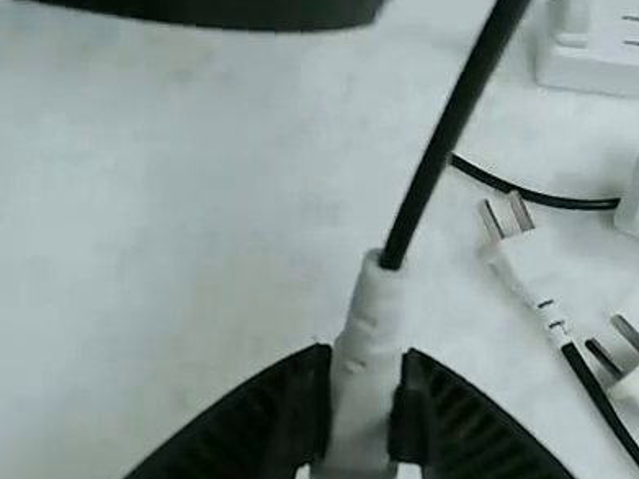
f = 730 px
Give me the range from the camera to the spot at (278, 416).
approximately 11.2 centimeters
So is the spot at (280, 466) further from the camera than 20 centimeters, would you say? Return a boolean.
false
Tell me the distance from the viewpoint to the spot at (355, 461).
approximately 12.7 centimeters
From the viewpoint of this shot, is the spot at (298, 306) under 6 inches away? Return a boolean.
false
